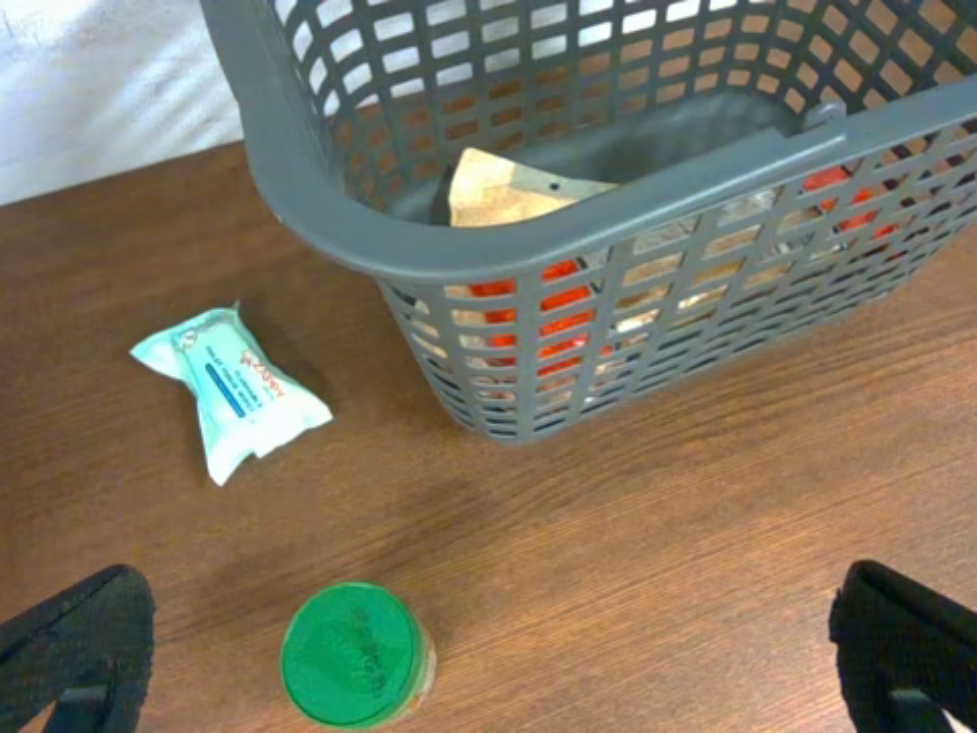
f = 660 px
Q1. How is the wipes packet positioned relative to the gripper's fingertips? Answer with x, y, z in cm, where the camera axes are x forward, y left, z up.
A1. (34.5, 17.0, 0.5)

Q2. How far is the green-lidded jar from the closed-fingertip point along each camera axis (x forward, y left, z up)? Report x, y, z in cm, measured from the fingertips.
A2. (22.0, 7.4, -10.7)

